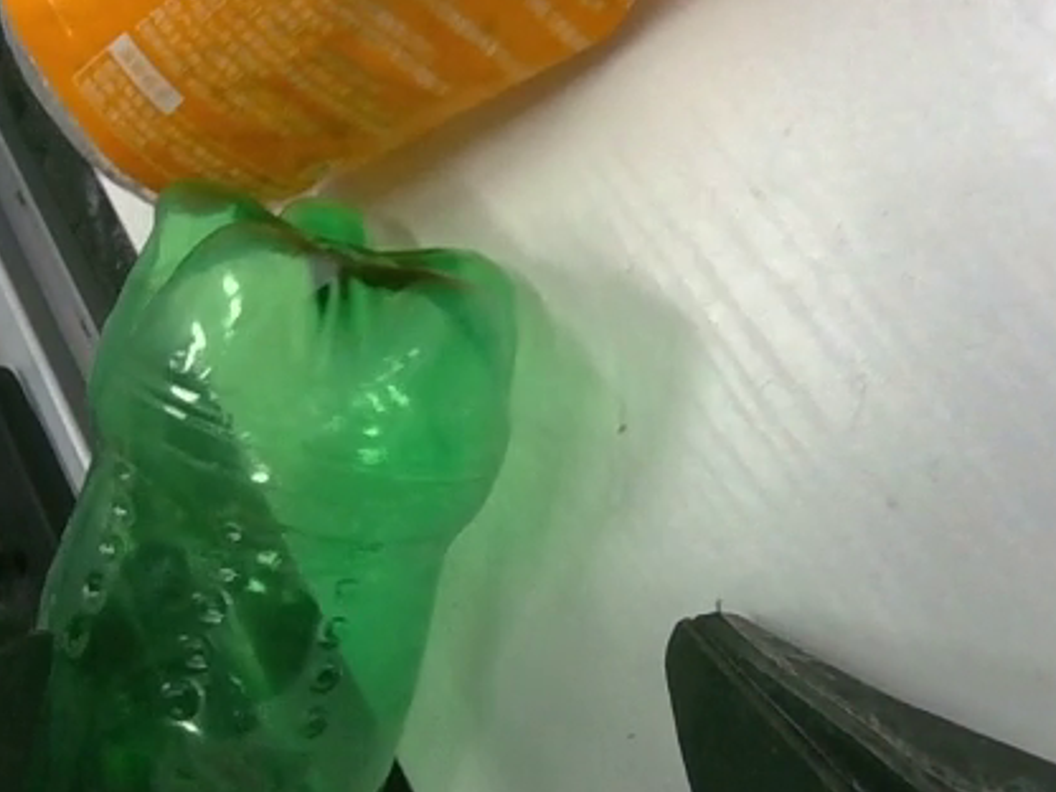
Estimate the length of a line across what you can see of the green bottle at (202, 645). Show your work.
Physical size ≈ 5.2 cm
Edges: (46, 591), (405, 716)
Size in pixels = √((405 - 46)² + (716 - 591)²) = 380 px
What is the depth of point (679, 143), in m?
0.156
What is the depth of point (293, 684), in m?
0.140
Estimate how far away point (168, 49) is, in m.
0.144
